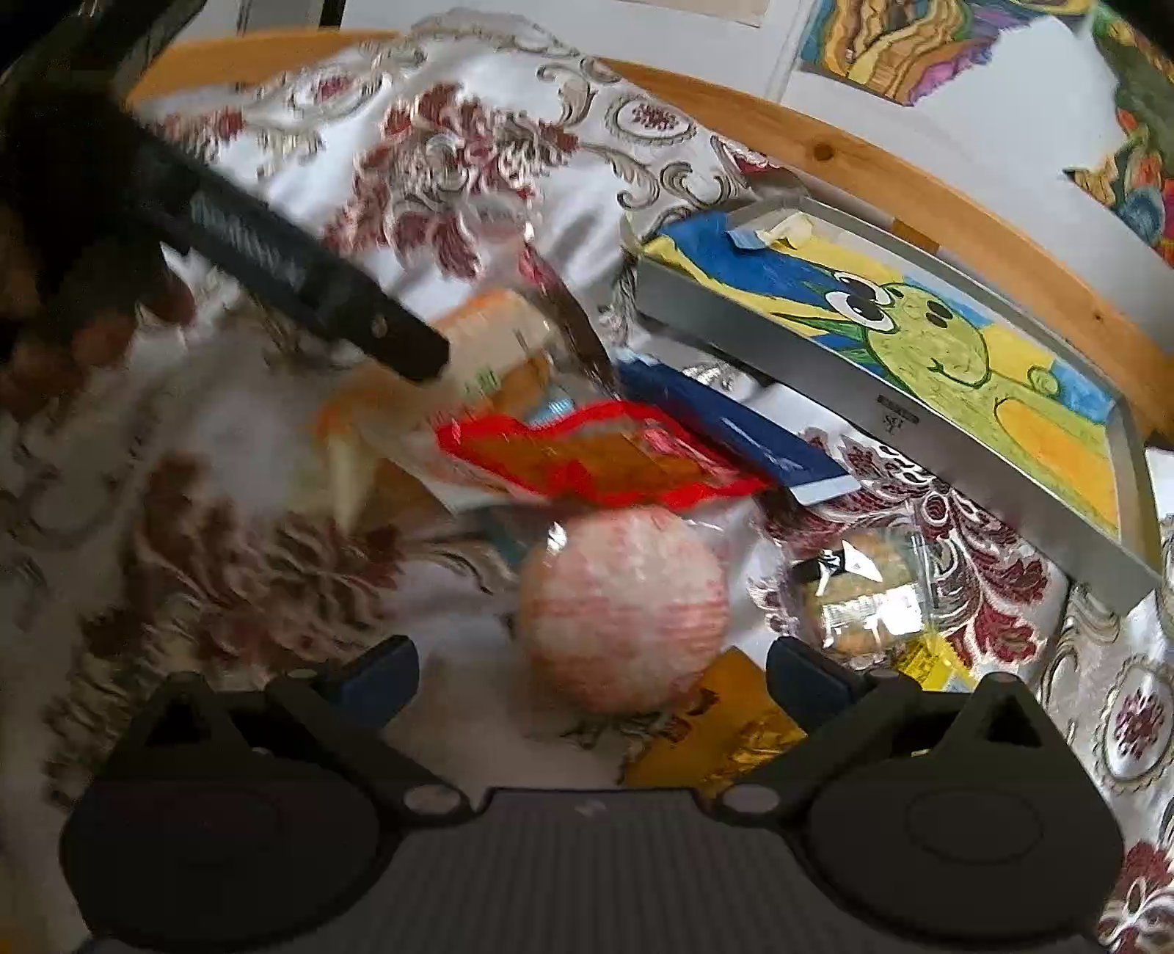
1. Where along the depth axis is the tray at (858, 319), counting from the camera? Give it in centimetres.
around 33.1 cm
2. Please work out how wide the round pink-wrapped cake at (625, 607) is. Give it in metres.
around 0.075 m
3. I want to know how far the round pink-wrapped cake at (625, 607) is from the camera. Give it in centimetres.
around 17.9 cm
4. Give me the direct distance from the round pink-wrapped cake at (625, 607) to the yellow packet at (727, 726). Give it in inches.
around 2.1 in
